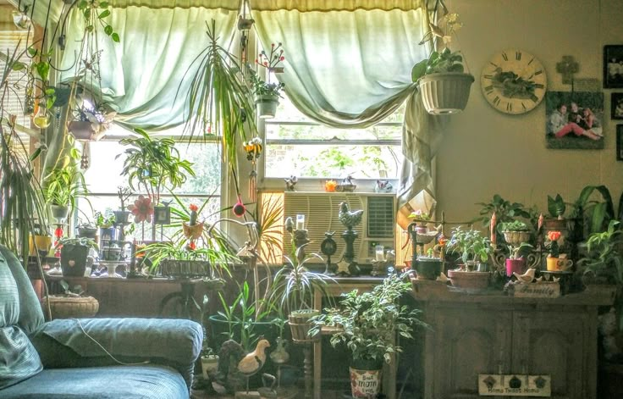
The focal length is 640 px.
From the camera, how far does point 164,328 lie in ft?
9.16

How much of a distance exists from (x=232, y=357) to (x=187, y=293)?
1.51 feet

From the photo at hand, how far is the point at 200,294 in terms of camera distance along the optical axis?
3984 mm

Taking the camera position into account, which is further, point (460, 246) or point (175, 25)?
point (175, 25)

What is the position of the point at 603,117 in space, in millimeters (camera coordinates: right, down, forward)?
(1831, -514, 4035)

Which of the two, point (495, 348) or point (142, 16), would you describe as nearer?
point (495, 348)

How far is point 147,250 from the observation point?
147 inches

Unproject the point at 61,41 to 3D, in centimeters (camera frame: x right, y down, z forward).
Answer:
(-138, -87, 356)

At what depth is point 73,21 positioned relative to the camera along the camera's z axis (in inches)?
163

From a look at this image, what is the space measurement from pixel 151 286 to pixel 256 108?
1.28 m

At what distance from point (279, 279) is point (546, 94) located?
2.02 metres

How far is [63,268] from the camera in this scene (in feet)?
11.9

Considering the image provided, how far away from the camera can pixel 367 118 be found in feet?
13.2

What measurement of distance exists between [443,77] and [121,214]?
2.01m

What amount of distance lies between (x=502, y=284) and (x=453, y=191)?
0.74 metres

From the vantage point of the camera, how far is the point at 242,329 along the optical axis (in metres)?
3.57

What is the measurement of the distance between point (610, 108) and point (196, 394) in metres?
3.03

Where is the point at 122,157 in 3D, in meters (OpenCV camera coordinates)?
(-1.24, -0.28, 4.23)

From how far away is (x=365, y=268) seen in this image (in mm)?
3986

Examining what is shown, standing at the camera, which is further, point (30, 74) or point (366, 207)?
point (366, 207)

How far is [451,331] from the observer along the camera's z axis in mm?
3451
